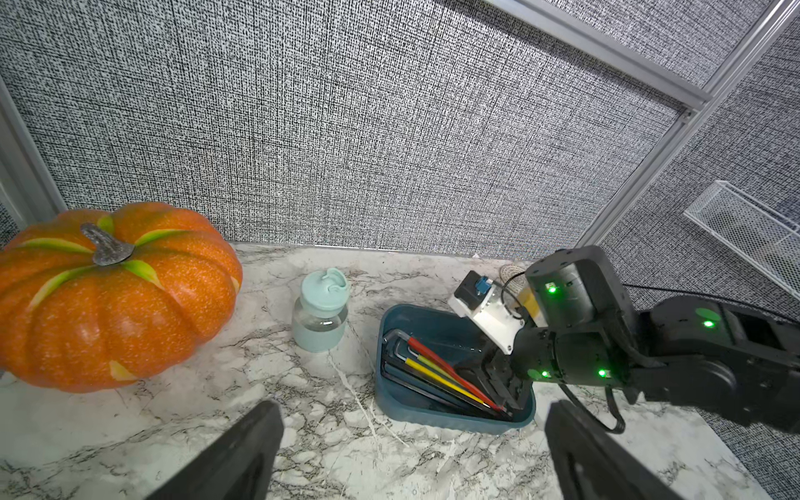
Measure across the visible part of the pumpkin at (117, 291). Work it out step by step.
Physical size ≈ 18.8 cm
Opposite edges: (109, 213), (128, 383)
Apparent size = √((128 − 109)² + (383 − 213)²) = 171 px
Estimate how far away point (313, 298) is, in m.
0.369
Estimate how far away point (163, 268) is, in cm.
30.2
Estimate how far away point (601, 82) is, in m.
0.566
